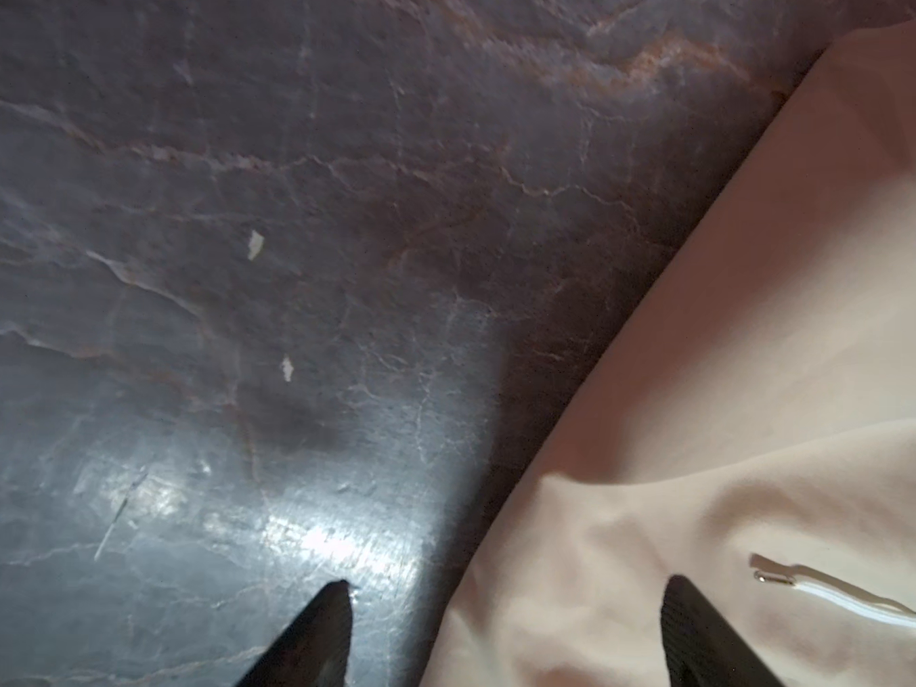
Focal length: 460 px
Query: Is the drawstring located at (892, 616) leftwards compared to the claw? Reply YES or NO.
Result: NO
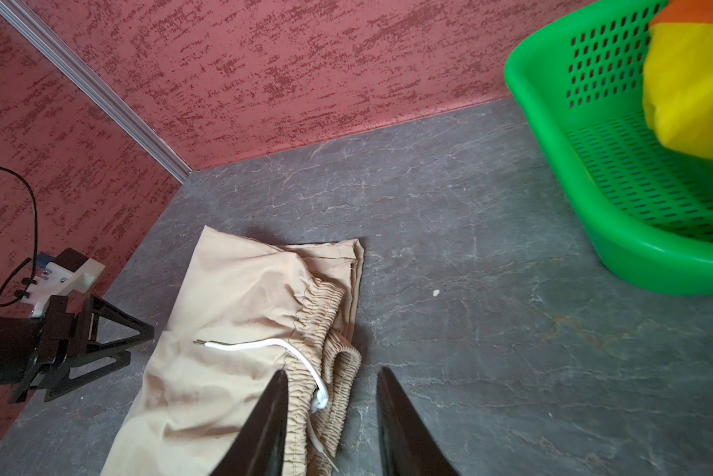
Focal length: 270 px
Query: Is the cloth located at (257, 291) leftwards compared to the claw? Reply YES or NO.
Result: YES
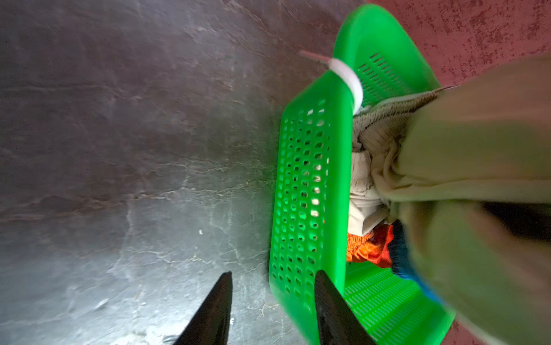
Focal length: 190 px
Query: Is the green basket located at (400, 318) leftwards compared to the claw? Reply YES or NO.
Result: NO
